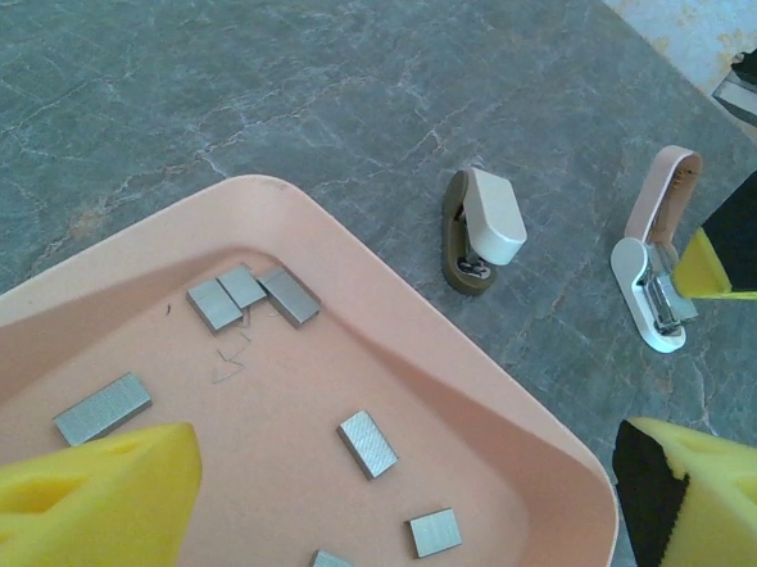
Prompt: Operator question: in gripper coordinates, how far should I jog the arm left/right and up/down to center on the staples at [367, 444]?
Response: Move the gripper 1.4 cm left and 7.0 cm down.

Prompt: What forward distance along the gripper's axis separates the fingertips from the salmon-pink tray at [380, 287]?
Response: Approximately 9.8 cm.

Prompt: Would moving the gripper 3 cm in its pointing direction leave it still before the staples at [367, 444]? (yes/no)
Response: yes

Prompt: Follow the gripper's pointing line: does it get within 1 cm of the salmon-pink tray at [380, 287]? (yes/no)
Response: no

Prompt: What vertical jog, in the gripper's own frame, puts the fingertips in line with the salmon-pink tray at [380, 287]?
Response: You'd move 2.1 cm down.

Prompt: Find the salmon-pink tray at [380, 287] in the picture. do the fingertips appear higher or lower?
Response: The fingertips are lower in the picture.

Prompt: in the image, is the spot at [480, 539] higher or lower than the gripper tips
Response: In the image, the spot at [480, 539] appears lower than the gripper tips.

